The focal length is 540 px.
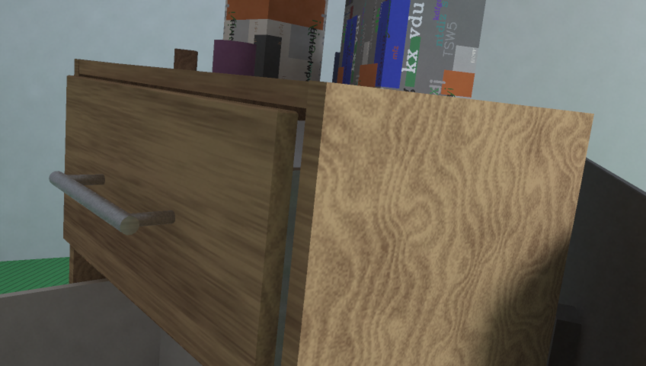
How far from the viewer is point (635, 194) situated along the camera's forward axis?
45.6 cm

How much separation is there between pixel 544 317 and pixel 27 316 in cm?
44.2

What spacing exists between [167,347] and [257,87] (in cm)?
38.0

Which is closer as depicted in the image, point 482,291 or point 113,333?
point 482,291

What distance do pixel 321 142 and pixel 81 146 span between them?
11.24 inches

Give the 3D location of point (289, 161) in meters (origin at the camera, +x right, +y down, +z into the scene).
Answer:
(-0.016, -0.010, 0.252)

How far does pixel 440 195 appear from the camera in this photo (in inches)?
12.04

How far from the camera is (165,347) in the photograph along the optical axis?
0.56 metres

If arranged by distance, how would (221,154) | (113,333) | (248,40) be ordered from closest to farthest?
(221,154)
(248,40)
(113,333)

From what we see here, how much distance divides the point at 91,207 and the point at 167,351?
28.1 centimetres

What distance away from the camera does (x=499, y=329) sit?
386 millimetres

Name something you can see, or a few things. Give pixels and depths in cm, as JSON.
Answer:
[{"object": "cube", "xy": [185, 59], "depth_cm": 48.4}, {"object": "cap", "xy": [234, 57], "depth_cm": 40.6}]

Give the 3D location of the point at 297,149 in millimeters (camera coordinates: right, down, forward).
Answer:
(-30, -40, 640)

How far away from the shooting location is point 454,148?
1.002 ft

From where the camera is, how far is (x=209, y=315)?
0.29 metres

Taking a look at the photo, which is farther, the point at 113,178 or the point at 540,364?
the point at 540,364

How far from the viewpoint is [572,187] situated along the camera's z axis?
42.0cm

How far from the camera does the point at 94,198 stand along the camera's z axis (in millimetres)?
330
